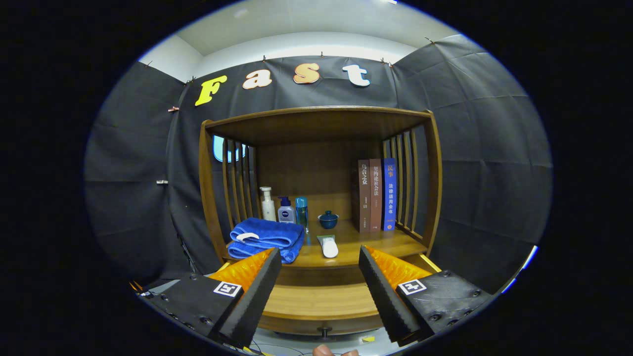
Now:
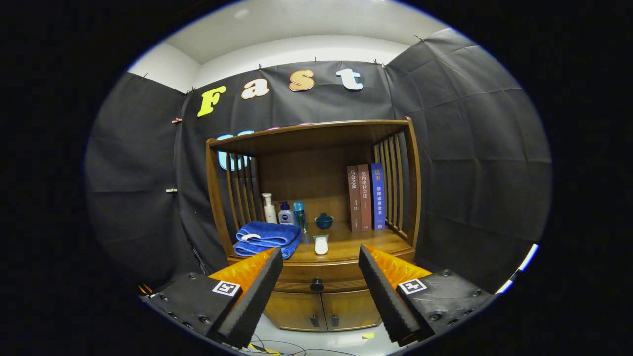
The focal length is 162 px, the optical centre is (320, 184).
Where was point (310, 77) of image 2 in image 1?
[316, 70]
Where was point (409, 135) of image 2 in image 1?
[430, 128]
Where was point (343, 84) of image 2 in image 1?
[349, 80]
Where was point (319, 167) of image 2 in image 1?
[324, 161]
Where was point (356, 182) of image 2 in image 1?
[367, 178]
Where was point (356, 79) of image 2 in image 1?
[362, 75]
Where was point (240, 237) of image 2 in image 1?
[235, 236]
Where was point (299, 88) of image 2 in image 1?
[303, 81]
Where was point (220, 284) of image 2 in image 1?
on the gripper
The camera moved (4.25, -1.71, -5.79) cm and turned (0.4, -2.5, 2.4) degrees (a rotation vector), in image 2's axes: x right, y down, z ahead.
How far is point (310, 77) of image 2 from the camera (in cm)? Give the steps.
Same point in image 1: (316, 70)
Lens distortion: too large to triangulate
Depth by eye ~ 95.5 cm
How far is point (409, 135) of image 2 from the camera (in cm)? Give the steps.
Same point in image 1: (430, 128)
Lens distortion: too large to triangulate
Depth by eye ~ 33.9 cm
